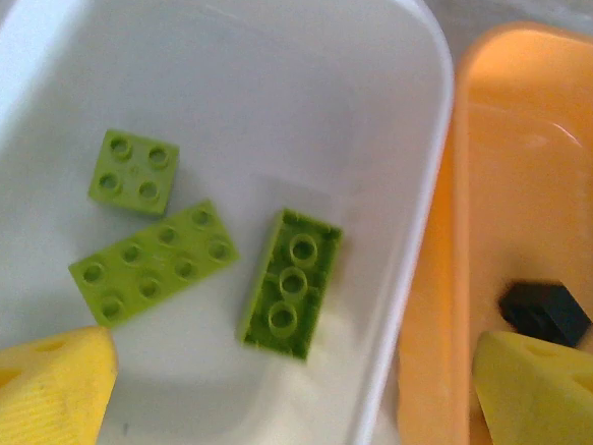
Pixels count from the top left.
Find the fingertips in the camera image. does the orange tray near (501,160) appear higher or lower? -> Higher
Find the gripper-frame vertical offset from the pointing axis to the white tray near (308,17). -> Up by 6.8 cm
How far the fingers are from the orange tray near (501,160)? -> About 21.0 cm
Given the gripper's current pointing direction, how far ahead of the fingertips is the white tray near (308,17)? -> About 14.8 cm
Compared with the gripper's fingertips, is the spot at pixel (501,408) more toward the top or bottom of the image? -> Bottom
